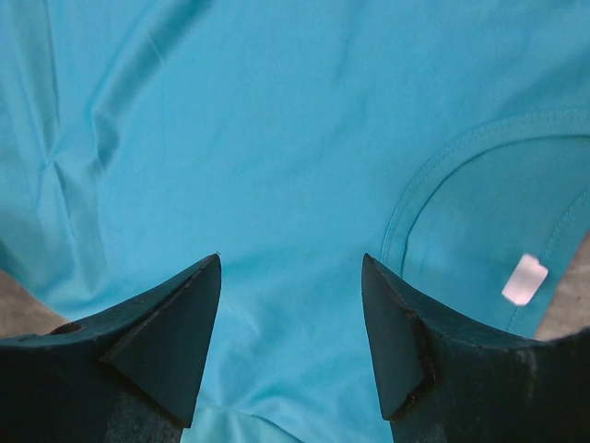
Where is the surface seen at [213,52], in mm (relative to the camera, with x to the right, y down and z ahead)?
(-65, -123, 264)

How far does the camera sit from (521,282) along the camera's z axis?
206 millimetres

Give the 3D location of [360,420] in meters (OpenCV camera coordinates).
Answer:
(0.043, 0.147, 0.263)

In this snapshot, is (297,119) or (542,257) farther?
(297,119)

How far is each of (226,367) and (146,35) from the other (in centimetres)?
27.7

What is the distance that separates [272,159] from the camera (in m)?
0.259

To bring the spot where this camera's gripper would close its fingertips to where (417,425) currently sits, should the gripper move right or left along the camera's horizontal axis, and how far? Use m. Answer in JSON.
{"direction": "right", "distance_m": 0.030}

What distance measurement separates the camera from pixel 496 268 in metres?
0.212

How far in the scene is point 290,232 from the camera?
0.262 metres

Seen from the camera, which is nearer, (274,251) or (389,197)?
(389,197)

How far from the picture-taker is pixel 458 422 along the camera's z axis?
0.201 ft

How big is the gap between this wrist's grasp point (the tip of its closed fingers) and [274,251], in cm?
12.1

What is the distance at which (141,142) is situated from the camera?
0.304 metres

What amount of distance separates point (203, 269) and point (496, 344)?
0.092 m

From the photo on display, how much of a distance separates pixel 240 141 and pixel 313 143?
58mm

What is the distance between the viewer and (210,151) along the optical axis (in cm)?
27.9

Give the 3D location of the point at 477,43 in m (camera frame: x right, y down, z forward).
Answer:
(0.097, -0.097, 0.199)

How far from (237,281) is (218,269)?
14.2cm

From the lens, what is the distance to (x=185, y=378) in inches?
4.19

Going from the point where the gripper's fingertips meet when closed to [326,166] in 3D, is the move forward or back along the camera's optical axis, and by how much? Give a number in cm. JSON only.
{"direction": "forward", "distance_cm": 9.5}

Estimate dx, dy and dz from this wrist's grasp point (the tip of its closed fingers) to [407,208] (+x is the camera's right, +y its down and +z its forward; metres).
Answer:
(0.071, -0.026, 0.078)

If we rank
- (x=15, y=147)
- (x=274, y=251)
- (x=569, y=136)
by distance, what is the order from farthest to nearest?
(x=15, y=147) > (x=274, y=251) > (x=569, y=136)

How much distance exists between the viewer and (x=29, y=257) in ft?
1.285

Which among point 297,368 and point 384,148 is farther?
point 297,368

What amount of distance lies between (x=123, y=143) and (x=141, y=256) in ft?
0.326

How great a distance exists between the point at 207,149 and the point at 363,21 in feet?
0.467

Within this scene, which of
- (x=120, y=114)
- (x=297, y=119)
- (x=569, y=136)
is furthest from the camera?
(x=120, y=114)
